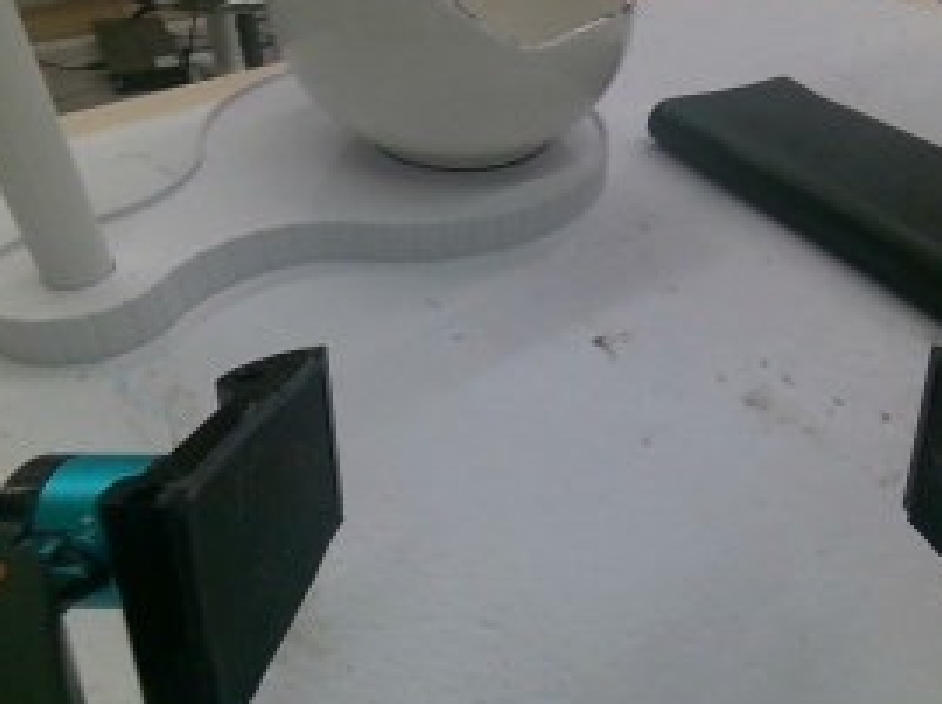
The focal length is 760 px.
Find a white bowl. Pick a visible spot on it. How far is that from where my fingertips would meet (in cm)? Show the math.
Where the fingertips would meet: pixel (621, 432), depth ≈ 11.4 cm
White bowl: pixel (456, 57), depth ≈ 24.2 cm
Ahead = object depth - fingertip depth = 24.2 - 11.4 = 12.8 cm
Right of the fingertips ≈ -4.2 cm
Down from the fingertips ≈ -11.1 cm
Straight-line distance = sqrt(ahead^2 + right^2 + down^2) = sqrt(12.8^2 + (-4.2)^2 + (-11.1)^2) = 17.5 cm
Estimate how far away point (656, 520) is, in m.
0.193
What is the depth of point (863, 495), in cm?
20.4
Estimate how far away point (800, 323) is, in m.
0.259
